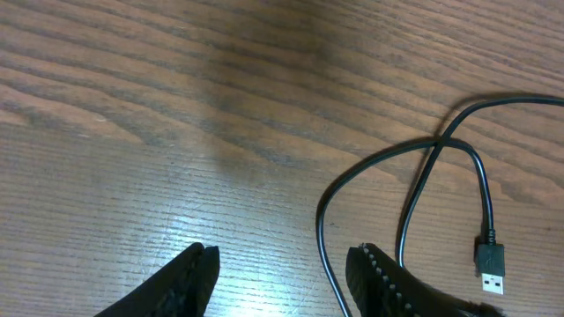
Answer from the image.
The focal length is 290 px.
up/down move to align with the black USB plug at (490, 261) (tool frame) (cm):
8.1 down
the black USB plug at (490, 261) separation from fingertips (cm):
18.5
